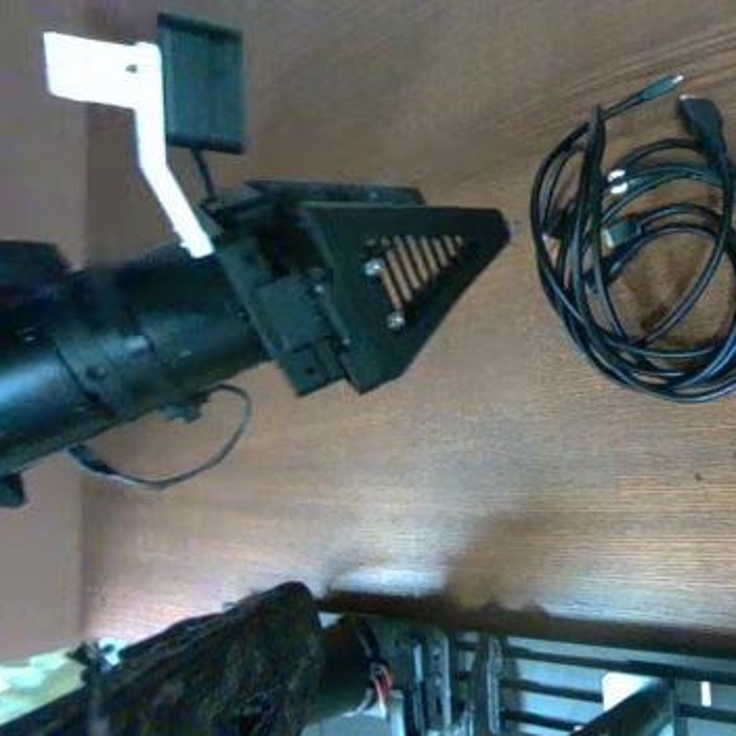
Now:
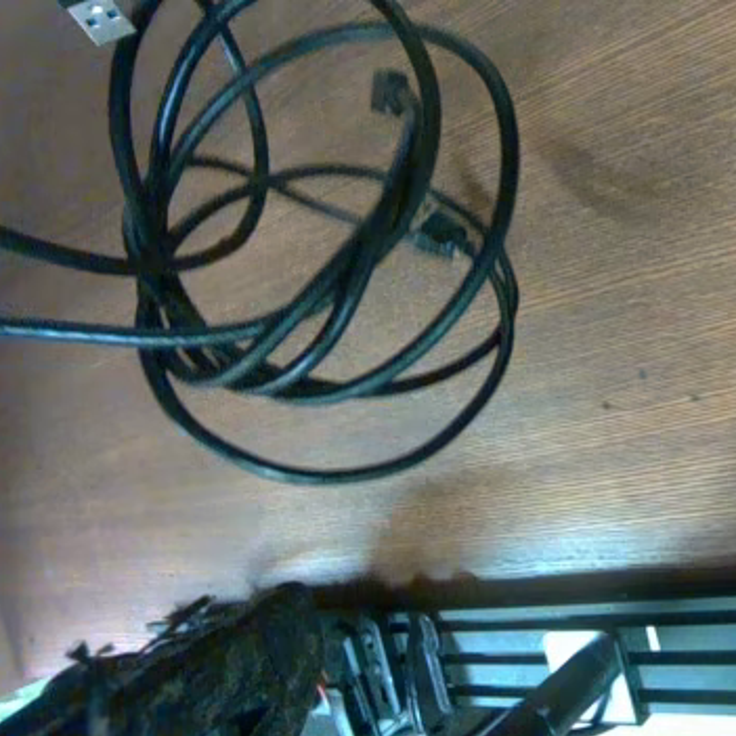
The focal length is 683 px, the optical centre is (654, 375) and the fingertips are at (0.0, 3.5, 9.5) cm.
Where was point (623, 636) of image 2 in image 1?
[678, 687]
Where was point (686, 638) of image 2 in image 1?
out of view
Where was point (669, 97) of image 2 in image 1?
out of view
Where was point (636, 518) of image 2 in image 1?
[706, 582]
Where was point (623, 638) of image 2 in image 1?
[678, 689]
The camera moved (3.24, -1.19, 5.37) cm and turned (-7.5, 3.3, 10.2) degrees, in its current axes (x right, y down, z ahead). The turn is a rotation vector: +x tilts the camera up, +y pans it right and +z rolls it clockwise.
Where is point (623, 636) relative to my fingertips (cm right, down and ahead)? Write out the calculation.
Match in image 1: (678, 687)
Lens distortion: small
Without the rotation = (678, 687) rotated by (7.5, -3.3, -10.2) degrees = (683, 579)
Disparity in x = 683 − 623 = 60 px
Pixels from centre = 683 − 654 = 29 px
Depth = (focal length × move right − pixels from centre × move ahead) ÷ disparity = (683 × 3.24 − 29 × 5.37) ÷ 60 = (2212.92 − 155.73) ÷ 60 = 2057.19 ÷ 60 = 34.3 cm
Right of the camera = (x − centre x) × depth ÷ focal length = (623 − 654) × 34.3 ÷ 683 = -1.6 cm
Down from the camera = (y − centre y) × depth ÷ focal length = (636 − 375) × 34.3 ÷ 683 = 13.1 cm
Offset = (right, down, depth) − fingertips = (-1.6, 13.1, 34.3) − (0.0, 3.5, 9.5) = (-1.6, 9.6, 24.8) cm
Between the fingers? no
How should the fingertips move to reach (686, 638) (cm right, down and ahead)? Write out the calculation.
Match in image 1: out of view, so can't triangulate
Depth by eye ≈ 32.4 cm
Right of the camera = (x − centre x) × depth ÷ focal length = (686 − 654) × 32.4 ÷ 683 = 1.5 cm
Down from the camera = (y − centre y) × depth ÷ focal length = (638 − 375) × 32.4 ÷ 683 = 12.5 cm
Offset = (right, down, depth) − fingertips = (1.5, 12.5, 32.4) − (0.0, 3.5, 9.5) = (1.5, 9.0, 22.9) cm
Between the fingers? no
